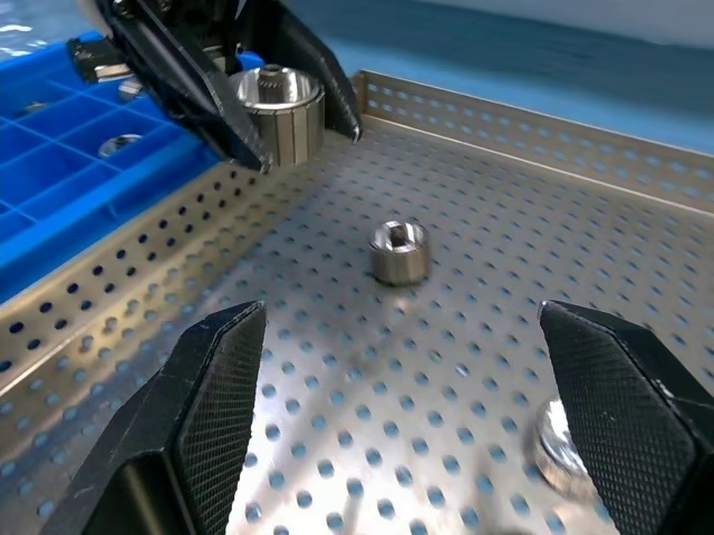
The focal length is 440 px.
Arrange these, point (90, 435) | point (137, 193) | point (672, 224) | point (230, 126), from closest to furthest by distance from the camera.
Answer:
point (230, 126) < point (90, 435) < point (137, 193) < point (672, 224)

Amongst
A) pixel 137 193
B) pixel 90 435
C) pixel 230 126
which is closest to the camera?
pixel 230 126

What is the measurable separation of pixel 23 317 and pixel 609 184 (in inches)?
15.13

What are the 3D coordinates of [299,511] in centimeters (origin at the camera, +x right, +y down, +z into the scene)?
(-2.1, 9.9, 18.1)

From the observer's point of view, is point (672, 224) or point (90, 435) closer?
point (90, 435)

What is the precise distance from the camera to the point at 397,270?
0.253 meters

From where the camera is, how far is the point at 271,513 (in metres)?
0.180

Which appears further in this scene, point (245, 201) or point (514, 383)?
point (245, 201)

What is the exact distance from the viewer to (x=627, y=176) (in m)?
0.321

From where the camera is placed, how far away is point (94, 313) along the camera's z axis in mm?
244

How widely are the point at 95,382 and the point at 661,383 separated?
0.783ft

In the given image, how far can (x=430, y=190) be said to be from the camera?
0.329 meters

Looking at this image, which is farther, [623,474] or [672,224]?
[672,224]

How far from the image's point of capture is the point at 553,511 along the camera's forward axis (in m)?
0.180

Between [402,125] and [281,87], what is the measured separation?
0.259 m

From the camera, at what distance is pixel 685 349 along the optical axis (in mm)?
230

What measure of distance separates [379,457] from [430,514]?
0.031 metres

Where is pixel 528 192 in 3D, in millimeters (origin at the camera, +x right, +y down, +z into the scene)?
(132, -59, 324)

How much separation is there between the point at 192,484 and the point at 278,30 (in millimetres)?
176

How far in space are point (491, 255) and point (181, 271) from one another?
195 millimetres

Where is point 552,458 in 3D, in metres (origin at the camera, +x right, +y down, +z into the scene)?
(0.081, 0.075, 0.175)

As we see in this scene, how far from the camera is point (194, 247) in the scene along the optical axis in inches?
11.23

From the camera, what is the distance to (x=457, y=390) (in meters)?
0.217
